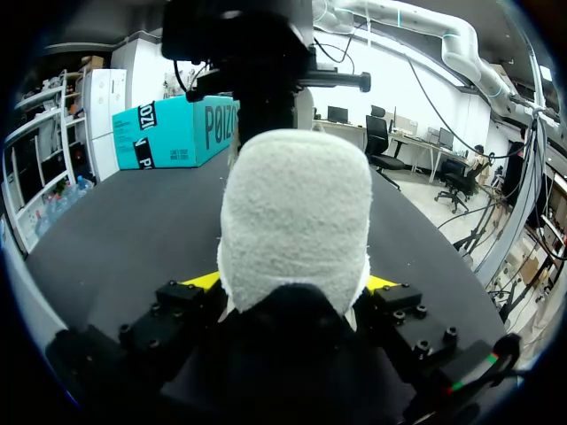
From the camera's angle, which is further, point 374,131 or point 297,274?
point 374,131

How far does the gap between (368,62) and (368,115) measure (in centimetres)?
139.8

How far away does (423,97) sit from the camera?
2572 mm

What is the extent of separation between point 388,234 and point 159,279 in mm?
252

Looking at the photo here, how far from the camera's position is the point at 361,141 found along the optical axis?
3.015 metres

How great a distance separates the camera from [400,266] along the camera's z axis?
0.521 ft

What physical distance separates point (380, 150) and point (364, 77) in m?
2.506

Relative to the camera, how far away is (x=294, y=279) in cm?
6.2

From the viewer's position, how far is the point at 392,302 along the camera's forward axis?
0.063 meters

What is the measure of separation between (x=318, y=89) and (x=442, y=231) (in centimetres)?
272.3

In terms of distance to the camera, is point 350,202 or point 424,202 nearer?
point 350,202

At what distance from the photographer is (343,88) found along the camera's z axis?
256.8 centimetres

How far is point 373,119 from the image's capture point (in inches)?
84.21

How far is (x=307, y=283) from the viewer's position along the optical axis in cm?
6.2

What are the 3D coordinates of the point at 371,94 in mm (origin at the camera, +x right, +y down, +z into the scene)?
(1498, -2028, 2616)

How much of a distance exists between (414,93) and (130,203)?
14.109 feet

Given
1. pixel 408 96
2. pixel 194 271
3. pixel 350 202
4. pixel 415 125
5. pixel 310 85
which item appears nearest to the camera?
pixel 350 202

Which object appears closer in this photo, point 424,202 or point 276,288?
point 276,288

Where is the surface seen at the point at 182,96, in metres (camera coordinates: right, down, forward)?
(-0.208, -0.221, 0.277)

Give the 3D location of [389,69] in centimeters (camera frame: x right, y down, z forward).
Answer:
(189.2, -257.8, 234.3)

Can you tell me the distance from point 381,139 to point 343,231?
8.438ft

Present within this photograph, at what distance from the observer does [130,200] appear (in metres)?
0.228

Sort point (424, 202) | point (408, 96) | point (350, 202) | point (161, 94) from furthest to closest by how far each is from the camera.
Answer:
point (408, 96)
point (161, 94)
point (424, 202)
point (350, 202)
